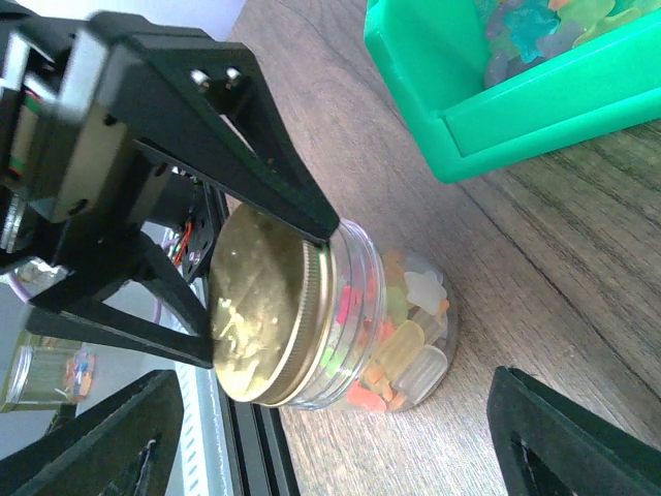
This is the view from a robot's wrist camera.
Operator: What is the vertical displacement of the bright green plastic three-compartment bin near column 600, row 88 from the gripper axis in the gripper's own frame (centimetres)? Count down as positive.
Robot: -6.4
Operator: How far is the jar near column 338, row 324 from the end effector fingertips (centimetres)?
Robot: 4.2
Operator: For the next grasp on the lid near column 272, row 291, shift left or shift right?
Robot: left
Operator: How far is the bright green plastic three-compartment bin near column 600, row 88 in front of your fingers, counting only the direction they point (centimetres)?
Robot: 6.0
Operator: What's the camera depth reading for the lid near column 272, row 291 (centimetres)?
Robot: 14.6
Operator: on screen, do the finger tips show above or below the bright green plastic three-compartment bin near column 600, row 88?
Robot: below
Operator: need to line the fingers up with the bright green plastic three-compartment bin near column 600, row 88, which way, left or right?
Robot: right
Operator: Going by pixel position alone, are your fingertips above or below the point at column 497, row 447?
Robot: above
